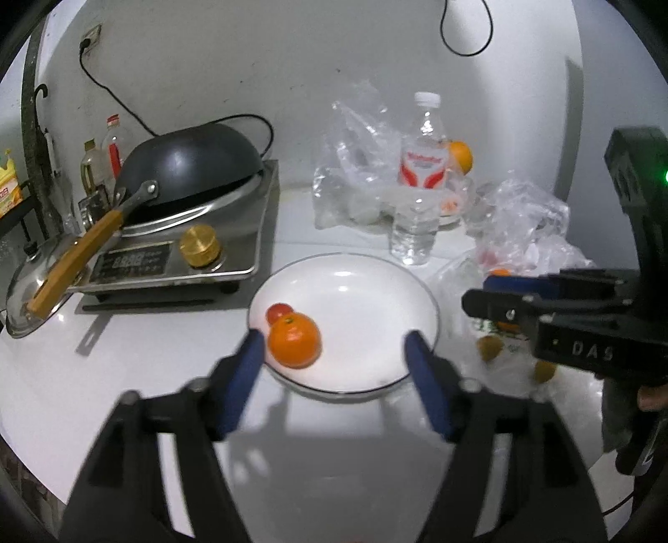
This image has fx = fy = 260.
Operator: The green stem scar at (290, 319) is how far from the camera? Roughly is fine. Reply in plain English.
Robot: The camera depth at the green stem scar at (290, 319) is 0.20 m.
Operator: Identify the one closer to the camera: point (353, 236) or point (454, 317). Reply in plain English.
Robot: Comparing point (353, 236) and point (454, 317), the smaller distance from the camera belongs to point (454, 317).
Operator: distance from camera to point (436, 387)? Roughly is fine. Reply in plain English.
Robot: The z-distance from the camera to point (436, 387) is 0.07 m.
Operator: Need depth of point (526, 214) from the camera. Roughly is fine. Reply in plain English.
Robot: Relative to the camera, point (526, 214) sits at a depth of 0.28 m.
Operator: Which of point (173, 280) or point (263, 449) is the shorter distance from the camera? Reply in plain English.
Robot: Comparing point (173, 280) with point (263, 449), the nearer to the camera is point (263, 449).
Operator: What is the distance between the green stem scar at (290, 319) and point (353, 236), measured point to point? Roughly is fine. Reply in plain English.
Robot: The 3D distance between the green stem scar at (290, 319) and point (353, 236) comes to 0.24 m.
